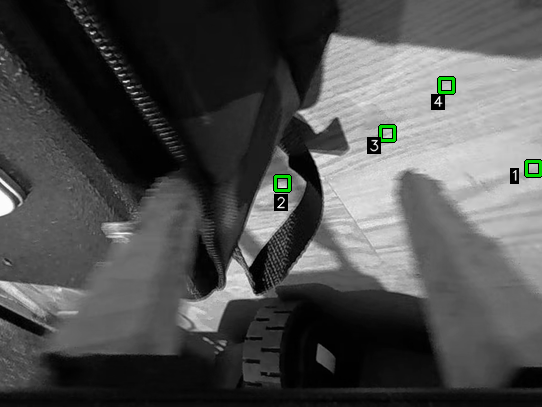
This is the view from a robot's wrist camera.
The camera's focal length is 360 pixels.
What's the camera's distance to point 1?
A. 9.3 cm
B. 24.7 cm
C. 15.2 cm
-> B. 24.7 cm
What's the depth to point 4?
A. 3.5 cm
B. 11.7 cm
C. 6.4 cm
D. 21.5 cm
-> D. 21.5 cm
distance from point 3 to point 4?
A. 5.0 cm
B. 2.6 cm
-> A. 5.0 cm
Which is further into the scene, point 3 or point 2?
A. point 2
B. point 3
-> A. point 2
